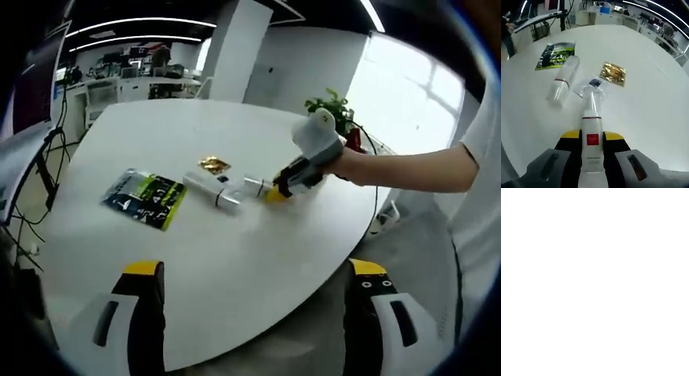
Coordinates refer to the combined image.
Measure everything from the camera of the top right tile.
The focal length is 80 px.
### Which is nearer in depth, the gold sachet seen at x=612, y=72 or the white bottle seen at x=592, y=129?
white bottle

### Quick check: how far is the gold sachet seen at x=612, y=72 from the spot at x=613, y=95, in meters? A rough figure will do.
0.07

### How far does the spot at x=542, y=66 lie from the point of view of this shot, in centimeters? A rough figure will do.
20

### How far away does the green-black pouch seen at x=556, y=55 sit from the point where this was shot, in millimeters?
223

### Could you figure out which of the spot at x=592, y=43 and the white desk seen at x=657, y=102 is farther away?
spot at x=592, y=43

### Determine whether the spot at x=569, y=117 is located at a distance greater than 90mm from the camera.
Yes.

